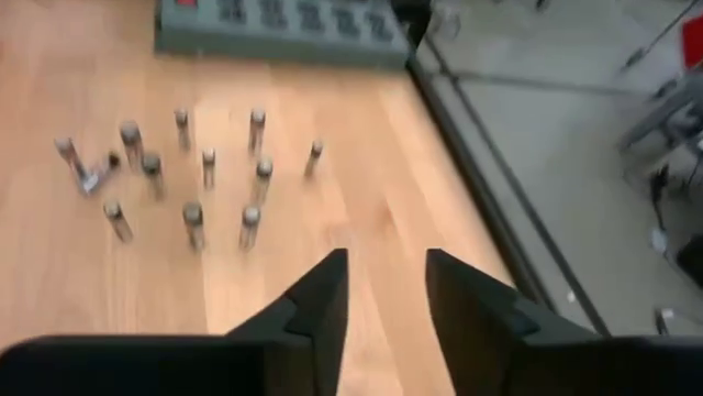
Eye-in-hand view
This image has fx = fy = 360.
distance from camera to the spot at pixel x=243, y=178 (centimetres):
35.2
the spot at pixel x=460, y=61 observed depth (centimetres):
236.6
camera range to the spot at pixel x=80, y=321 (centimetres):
24.7
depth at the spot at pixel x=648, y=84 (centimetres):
313.3
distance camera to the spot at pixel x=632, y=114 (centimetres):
269.8
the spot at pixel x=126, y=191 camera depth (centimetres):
31.0
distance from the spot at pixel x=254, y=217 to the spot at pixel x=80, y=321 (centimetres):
13.8
